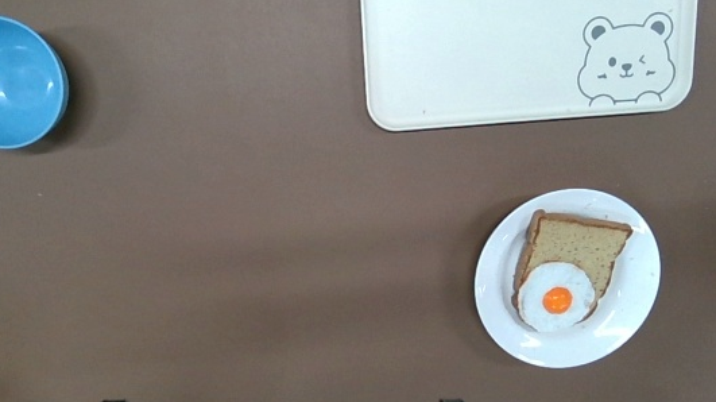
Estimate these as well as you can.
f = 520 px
In a largest-first ranking, would it be wrong to place the fried egg @ (558, 294) behind the plate @ (624, 308)?
A: no
B: yes
A
If claim one is that the fried egg @ (558, 294) is narrower than the plate @ (624, 308) and claim two is that the fried egg @ (558, 294) is wider than the plate @ (624, 308), which is accurate, claim one or claim two?
A: claim one
B: claim two
A
Which way should the camera pan to bring the fried egg @ (558, 294) to the middle of the frame: left or right?
A: right
B: left
A
